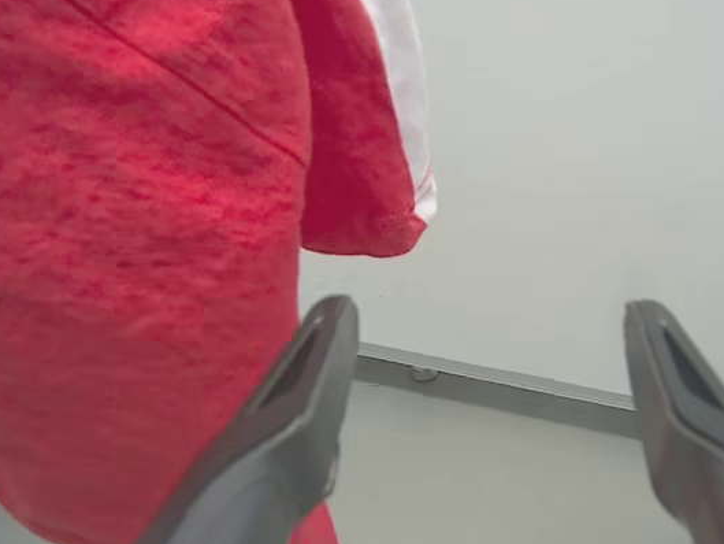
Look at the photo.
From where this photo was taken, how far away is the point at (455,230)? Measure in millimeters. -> 687 millimeters
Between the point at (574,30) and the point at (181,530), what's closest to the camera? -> The point at (181,530)
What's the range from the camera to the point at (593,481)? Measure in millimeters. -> 706 millimeters
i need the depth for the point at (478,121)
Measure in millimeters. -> 618 millimeters
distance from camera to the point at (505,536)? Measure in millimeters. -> 660 millimeters
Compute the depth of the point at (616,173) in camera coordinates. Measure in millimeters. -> 590 millimeters
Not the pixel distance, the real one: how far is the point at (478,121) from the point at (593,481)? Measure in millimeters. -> 408 millimeters
